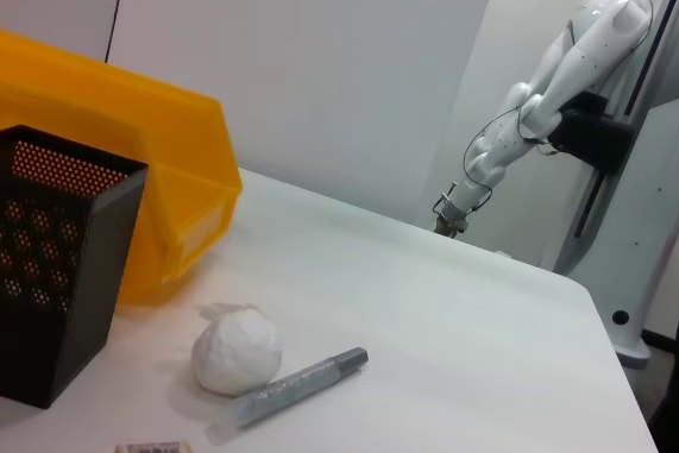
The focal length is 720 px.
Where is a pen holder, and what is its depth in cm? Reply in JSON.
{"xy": [51, 258], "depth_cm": 32.7}
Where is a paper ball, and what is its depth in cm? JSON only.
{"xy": [237, 350], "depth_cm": 38.4}
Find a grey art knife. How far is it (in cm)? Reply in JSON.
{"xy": [293, 388], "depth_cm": 40.7}
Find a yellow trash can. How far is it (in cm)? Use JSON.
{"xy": [137, 127], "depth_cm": 41.1}
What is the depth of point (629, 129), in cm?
195.4
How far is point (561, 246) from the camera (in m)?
2.136
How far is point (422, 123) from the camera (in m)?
0.840
